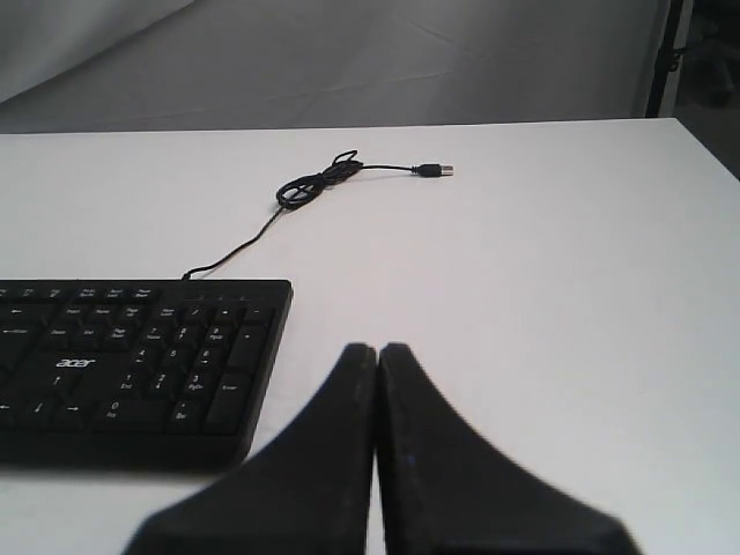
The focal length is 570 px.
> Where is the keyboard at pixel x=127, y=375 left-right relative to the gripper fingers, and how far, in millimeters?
Approximately 135 mm left.
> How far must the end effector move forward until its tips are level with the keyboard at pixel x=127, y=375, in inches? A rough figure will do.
7 in more.
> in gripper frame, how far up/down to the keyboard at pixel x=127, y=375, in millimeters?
The gripper should go 103 mm down.
